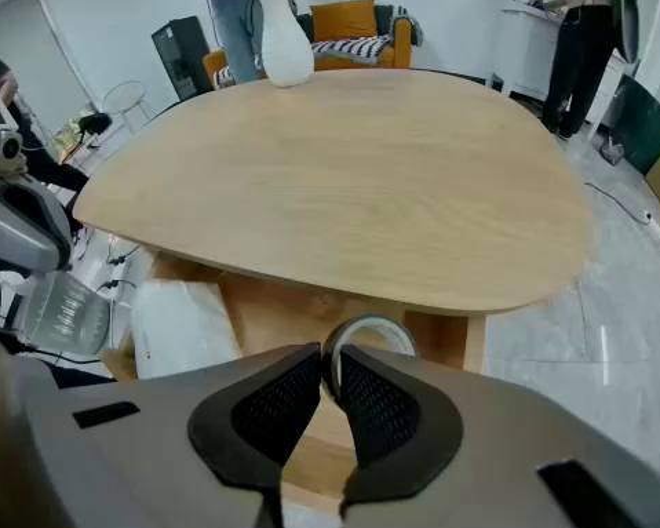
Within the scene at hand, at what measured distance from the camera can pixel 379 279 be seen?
12.3cm

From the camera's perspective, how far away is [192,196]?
19.3 cm

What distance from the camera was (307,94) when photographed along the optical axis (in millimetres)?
293

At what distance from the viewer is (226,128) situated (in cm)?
27.0

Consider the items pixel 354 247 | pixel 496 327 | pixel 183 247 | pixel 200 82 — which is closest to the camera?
pixel 354 247

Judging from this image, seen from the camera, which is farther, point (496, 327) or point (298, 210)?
point (496, 327)

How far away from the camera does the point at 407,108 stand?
0.227 meters

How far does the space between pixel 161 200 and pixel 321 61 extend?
5.169 ft

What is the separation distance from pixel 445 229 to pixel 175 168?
0.331 m

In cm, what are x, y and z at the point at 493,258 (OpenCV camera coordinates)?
(10.8, -0.2, 11.7)

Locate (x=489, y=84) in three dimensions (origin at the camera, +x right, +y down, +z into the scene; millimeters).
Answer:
(1420, -1537, 1176)

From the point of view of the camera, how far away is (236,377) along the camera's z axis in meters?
0.072

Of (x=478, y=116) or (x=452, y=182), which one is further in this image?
(x=478, y=116)

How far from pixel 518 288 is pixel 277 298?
0.230m

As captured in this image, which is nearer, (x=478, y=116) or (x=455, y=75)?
(x=478, y=116)

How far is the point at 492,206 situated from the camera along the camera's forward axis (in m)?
0.136

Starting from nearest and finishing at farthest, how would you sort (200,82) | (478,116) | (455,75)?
(478,116) < (455,75) < (200,82)

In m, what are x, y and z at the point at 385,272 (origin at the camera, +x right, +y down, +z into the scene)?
(0.033, 0.005, 0.125)

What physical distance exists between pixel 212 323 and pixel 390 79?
1.556ft

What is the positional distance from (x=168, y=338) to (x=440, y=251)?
229 millimetres

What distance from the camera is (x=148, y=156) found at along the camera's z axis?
0.960ft

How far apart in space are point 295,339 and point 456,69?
235.0 centimetres

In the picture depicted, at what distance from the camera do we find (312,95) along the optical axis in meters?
0.286
